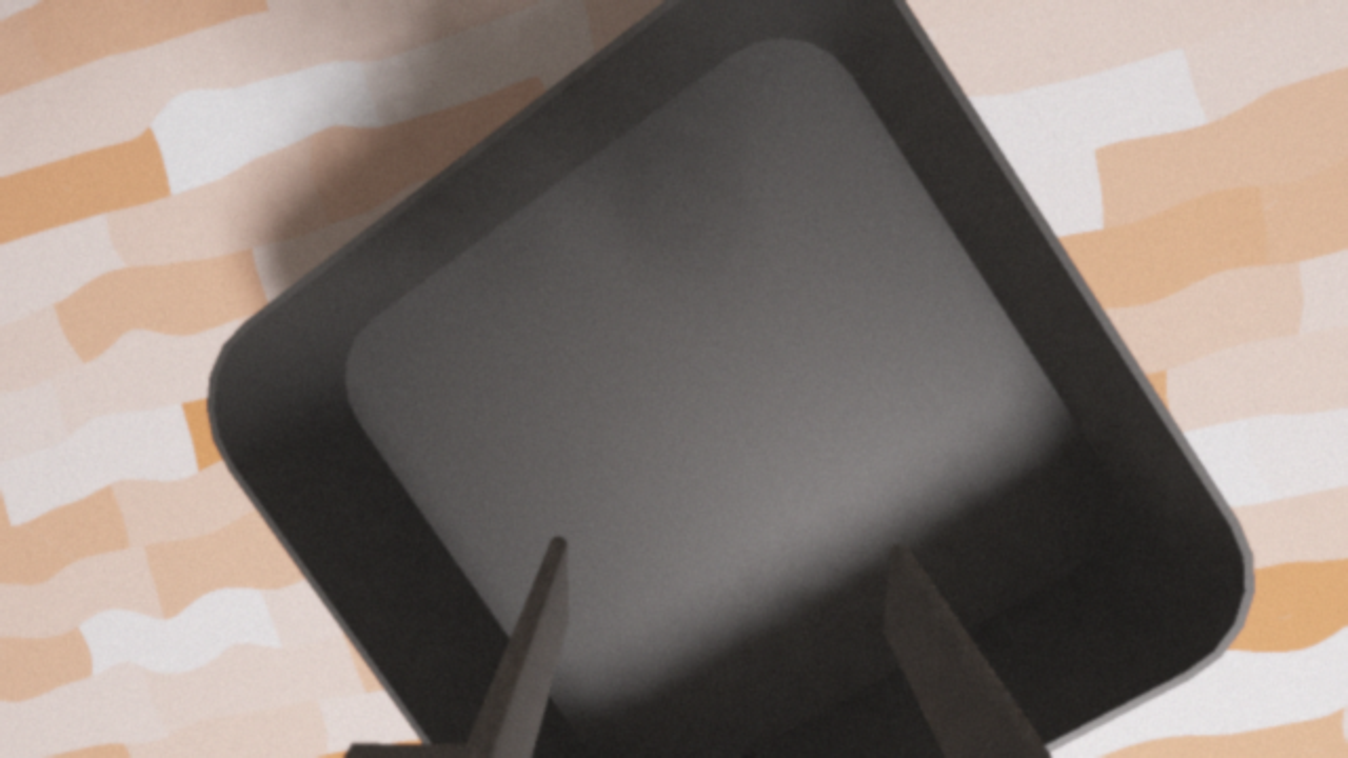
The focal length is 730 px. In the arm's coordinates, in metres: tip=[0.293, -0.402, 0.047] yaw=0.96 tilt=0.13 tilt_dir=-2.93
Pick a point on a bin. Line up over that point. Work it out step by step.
Bin: pixel (731, 411)
Spot straight below the gripper: (737, 454)
Offset right in the picture ≈ -0.002 m
Offset up in the picture ≈ 0.015 m
Picture right, in the arm's axes = (cos(yaw), sin(yaw)) = (cos(0.96), sin(0.96)) = (0.574, 0.819)
Picture up, in the arm's axes = (-sin(yaw), cos(yaw)) = (-0.819, 0.574)
Move = offset right × picture right + offset up × picture up = -0.002 × (0.574, 0.819) + 0.015 × (-0.819, 0.574) = (-0.013, 0.007) m
Goal = tip + move = (0.293, -0.402) + (-0.013, 0.007) = (0.280, -0.395) m
Length of the move = √((-0.013)² + 0.007²) = 0.015 m
Lined up already (within 0.02 m)? 0.015 < 0.02, so yes
